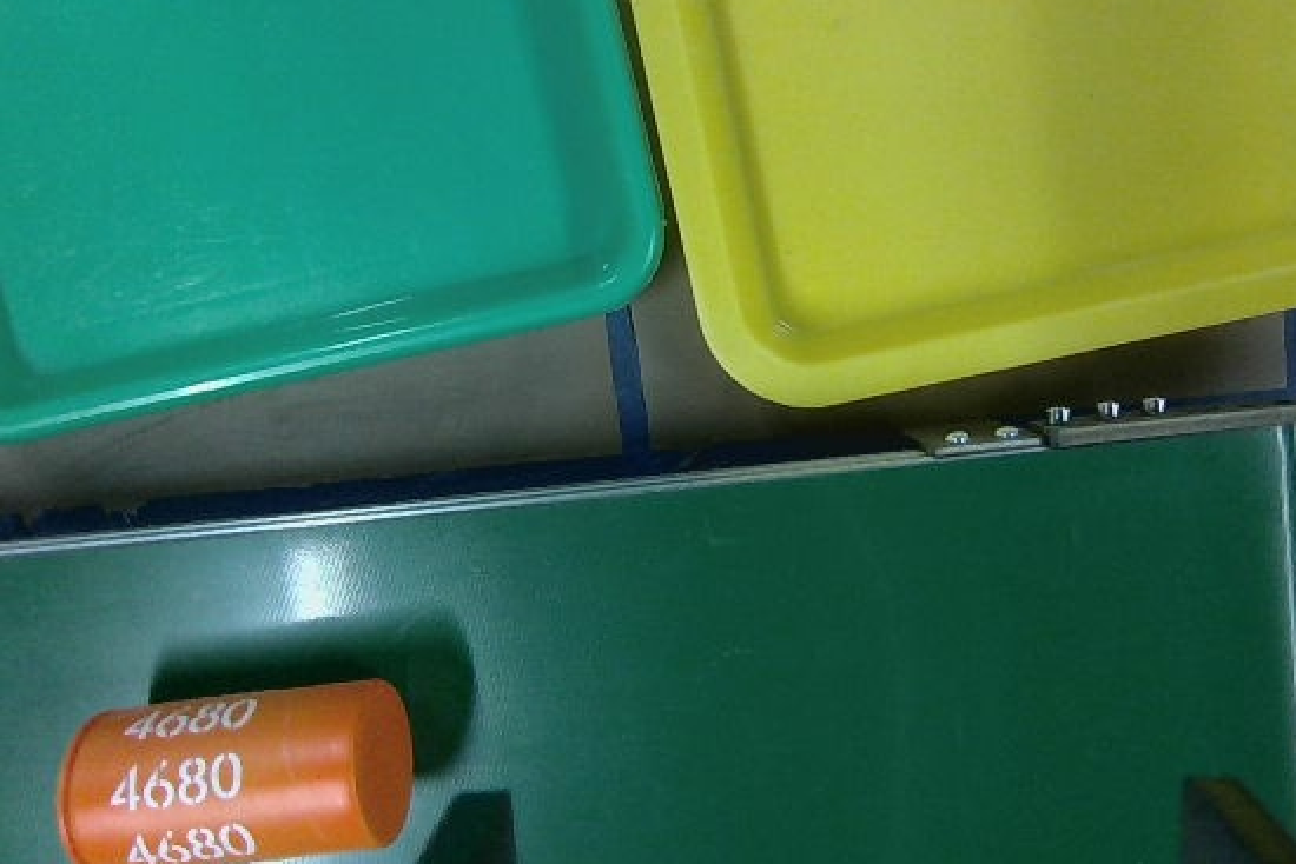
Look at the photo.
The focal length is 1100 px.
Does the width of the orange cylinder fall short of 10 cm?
yes
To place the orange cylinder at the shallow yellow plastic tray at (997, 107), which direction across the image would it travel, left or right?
right
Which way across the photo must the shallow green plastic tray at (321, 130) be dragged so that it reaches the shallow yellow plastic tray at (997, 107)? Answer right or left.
right
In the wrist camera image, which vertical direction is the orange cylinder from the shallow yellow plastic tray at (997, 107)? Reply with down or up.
down
